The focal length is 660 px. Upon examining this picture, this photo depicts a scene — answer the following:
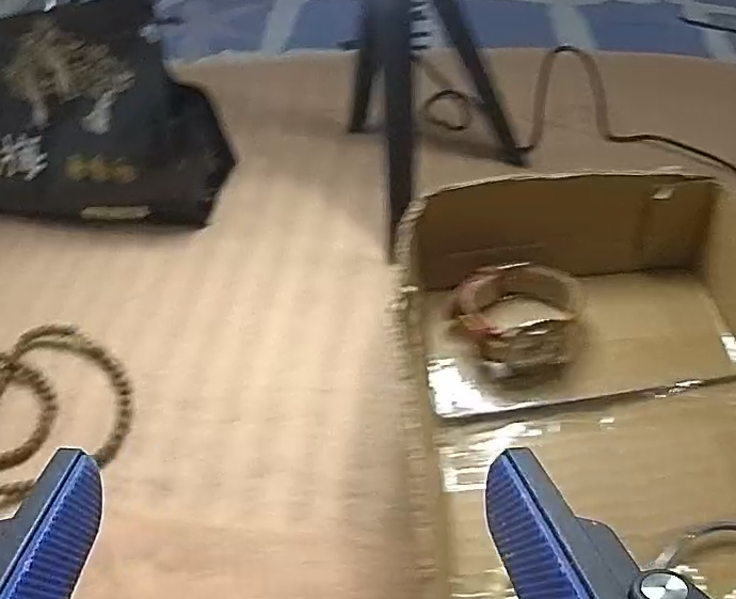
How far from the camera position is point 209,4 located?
26.01 inches

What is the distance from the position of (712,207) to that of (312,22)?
44.6cm

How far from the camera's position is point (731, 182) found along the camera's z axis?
390 mm

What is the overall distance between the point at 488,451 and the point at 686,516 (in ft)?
0.305

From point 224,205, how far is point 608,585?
366 millimetres

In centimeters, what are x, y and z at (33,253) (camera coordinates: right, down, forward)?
(-21.9, -3.0, 39.1)

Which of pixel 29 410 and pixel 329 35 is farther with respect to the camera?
pixel 329 35

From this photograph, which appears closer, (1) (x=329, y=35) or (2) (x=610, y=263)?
(2) (x=610, y=263)

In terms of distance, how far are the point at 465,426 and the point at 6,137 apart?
339 mm

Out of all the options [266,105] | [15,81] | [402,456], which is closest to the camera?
[402,456]

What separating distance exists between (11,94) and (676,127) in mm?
460

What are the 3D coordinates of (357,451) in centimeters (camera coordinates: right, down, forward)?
(-0.4, 6.7, 28.5)

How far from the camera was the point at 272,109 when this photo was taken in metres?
0.481

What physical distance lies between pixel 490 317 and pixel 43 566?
26.2cm

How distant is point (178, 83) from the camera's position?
0.342 m

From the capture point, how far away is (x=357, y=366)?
316 mm

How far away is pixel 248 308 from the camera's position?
34.7 centimetres

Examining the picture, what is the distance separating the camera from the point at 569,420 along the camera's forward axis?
0.919 feet

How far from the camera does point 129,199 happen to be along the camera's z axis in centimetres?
38.2

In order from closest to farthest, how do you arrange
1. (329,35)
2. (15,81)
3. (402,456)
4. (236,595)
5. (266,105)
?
(236,595) < (402,456) < (15,81) < (266,105) < (329,35)

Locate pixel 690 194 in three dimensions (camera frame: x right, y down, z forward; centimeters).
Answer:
(16.5, -5.1, 30.2)

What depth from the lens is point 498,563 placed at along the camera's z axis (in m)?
0.238

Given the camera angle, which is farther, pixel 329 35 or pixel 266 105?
pixel 329 35
